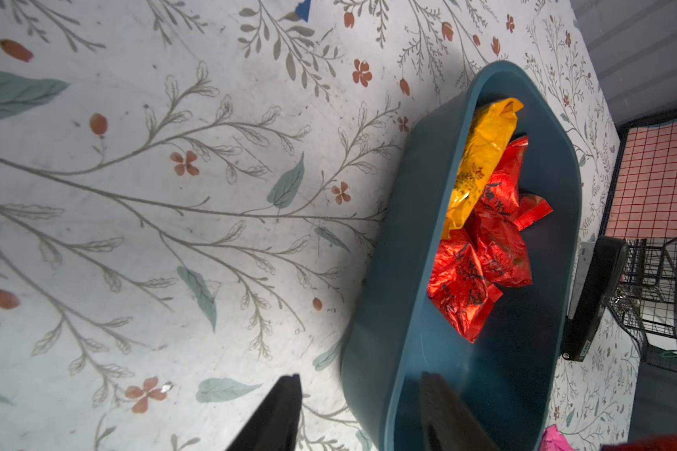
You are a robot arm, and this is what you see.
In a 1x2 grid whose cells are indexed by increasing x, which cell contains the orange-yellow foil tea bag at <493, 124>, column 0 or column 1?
column 1
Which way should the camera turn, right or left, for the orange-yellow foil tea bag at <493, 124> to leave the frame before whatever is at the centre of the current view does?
left
